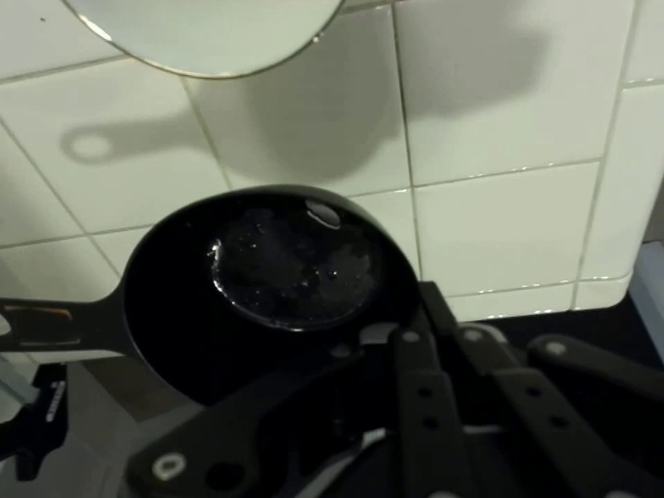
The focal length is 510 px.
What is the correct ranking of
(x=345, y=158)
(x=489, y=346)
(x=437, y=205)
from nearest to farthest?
1. (x=489, y=346)
2. (x=345, y=158)
3. (x=437, y=205)

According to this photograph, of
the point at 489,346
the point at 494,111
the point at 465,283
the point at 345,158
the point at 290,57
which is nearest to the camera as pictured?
the point at 489,346

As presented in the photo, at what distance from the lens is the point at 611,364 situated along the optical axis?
11.4 cm

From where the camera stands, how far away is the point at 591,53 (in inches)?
9.93

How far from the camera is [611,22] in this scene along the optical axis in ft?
0.79

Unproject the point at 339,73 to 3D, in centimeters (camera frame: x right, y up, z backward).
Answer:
(0.4, 9.1, -26.4)

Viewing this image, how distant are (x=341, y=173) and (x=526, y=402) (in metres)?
0.23

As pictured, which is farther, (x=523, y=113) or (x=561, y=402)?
(x=523, y=113)

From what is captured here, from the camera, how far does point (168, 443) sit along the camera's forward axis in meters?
0.09

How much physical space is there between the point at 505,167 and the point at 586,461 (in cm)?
24.7

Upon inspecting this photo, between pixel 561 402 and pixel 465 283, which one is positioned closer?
pixel 561 402

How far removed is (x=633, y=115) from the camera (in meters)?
0.28

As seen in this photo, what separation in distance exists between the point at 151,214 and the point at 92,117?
0.08 metres

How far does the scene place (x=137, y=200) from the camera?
0.33m

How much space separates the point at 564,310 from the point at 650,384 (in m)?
0.31

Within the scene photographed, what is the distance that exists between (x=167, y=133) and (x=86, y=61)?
5.4 cm

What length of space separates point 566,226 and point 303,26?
247 millimetres

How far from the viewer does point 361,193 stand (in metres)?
0.32

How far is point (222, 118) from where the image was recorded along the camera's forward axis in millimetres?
287

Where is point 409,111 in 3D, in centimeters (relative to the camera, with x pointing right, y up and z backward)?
(4.2, 7.5, -27.8)

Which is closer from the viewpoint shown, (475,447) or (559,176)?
(475,447)

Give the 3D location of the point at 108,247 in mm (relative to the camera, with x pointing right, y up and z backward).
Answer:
(-162, 1, -366)

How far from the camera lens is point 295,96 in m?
0.28
